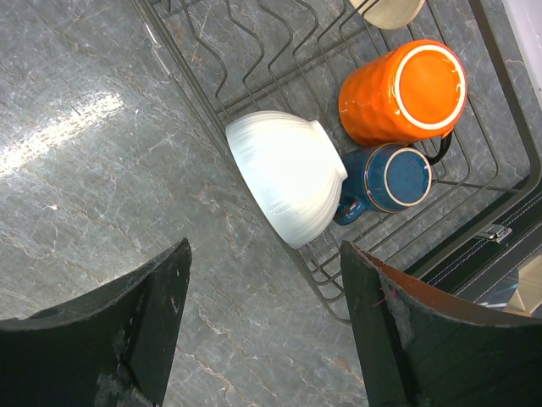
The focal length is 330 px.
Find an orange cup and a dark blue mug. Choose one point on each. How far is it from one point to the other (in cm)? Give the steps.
Orange cup: pixel (405, 97), depth ~ 27.2 cm
Dark blue mug: pixel (388, 180), depth ~ 27.8 cm
Offset across the image ~ 6.9 cm
Depth offset = 27.8 - 27.2 = 0.6 cm
Straight-line distance = sqrt(offset across the image**2 + depth offset**2) = sqrt(6.9**2 + 0.6**2) = 6.9 cm
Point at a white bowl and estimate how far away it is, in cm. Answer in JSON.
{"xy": [289, 161], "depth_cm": 22.9}
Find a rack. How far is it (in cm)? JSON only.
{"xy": [240, 58], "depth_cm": 33.8}
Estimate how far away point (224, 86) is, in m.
0.336
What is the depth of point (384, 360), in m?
0.095
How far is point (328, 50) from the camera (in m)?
0.346
